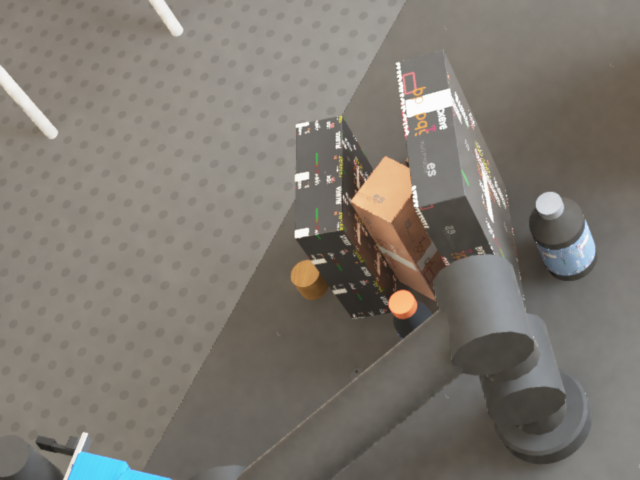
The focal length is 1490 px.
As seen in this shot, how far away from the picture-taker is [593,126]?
1909 millimetres

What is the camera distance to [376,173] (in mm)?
1736

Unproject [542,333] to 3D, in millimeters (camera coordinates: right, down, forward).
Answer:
(240, 101, 1607)

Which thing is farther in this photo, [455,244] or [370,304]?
[370,304]

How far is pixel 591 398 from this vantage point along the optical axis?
172.7 cm

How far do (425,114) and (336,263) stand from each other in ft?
0.771

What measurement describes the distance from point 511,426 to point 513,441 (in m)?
0.019

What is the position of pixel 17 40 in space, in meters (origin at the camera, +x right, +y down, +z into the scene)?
(-0.748, -0.493, 3.681)

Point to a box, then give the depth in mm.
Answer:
(452,166), 1584 mm

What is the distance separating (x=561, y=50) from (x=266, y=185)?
1.296 m

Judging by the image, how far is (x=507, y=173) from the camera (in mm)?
1918

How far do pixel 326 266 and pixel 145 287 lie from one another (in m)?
1.451

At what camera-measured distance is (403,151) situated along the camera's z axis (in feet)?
6.531

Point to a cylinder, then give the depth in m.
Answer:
(308, 280), 1.896 m

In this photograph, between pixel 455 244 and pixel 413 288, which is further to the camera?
pixel 413 288

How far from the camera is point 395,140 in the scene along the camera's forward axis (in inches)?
78.91

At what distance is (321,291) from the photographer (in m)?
1.914

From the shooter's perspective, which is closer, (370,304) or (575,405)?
(575,405)

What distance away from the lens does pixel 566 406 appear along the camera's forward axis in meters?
1.694
